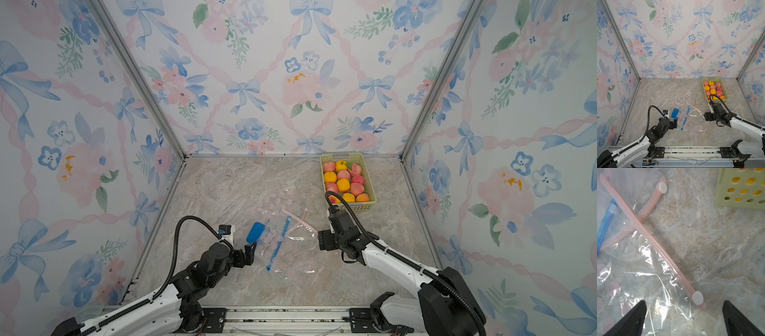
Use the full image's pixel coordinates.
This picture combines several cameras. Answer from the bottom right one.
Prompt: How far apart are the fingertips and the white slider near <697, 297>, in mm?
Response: 50 mm

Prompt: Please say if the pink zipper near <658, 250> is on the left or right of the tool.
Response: Left

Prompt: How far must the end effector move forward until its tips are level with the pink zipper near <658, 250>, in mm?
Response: 67 mm

